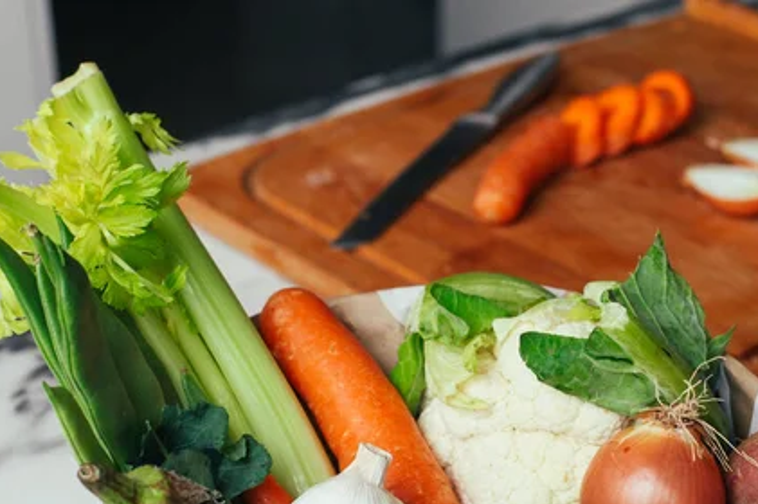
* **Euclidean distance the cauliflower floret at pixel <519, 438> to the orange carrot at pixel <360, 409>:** 8.5 cm
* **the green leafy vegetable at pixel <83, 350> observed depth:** 95.8 cm
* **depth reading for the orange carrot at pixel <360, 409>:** 109.2 cm
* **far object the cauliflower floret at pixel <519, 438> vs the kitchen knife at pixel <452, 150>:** the kitchen knife
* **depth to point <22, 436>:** 124.8 cm
